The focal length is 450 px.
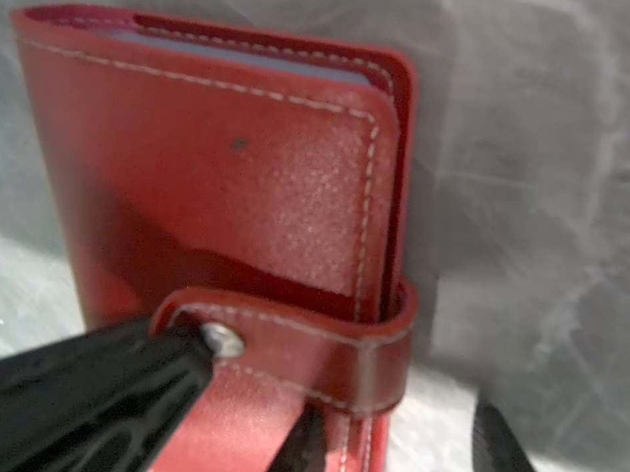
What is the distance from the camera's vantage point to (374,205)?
6.9 cm

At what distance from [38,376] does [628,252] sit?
0.316 feet

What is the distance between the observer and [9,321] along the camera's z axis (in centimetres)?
18.2

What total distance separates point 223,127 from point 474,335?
60mm

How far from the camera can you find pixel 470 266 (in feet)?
0.27

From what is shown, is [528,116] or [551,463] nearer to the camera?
[528,116]

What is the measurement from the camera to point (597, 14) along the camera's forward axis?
0.178ft

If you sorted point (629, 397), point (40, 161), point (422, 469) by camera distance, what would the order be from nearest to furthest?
point (629, 397) < point (422, 469) < point (40, 161)

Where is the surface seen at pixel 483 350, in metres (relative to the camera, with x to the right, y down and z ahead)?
(0.035, 0.022, 0.089)

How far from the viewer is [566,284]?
0.07 meters

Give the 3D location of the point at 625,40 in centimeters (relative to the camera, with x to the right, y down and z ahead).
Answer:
(4.4, -2.6, 5.4)

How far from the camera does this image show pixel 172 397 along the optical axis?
9.3 cm

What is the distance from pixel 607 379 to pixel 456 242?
3.7 cm

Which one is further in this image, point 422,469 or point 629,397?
point 422,469

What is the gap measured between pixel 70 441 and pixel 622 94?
0.320 ft

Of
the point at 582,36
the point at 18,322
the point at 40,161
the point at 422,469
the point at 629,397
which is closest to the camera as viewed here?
the point at 582,36

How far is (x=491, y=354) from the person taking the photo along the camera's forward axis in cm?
8.8

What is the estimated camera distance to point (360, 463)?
101 millimetres

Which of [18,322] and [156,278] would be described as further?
[18,322]

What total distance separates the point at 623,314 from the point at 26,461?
96 mm

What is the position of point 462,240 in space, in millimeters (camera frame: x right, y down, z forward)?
(28, 1, 80)

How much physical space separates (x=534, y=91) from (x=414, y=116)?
0.02 m

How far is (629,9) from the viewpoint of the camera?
5.2 centimetres
